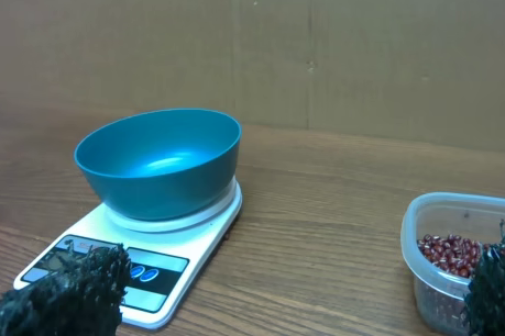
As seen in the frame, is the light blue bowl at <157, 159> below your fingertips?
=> No.
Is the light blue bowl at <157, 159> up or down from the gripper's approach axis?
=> Move the gripper down.
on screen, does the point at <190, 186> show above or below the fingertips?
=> The point at <190, 186> appears above the fingertips in the image.
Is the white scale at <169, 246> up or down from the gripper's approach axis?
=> Move down.
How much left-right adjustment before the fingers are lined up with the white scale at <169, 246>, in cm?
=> 12.9 cm to the left, roughly.
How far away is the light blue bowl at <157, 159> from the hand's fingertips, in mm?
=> Estimated at 397 mm.
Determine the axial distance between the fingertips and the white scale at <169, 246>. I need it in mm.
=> The white scale at <169, 246>: 195 mm.
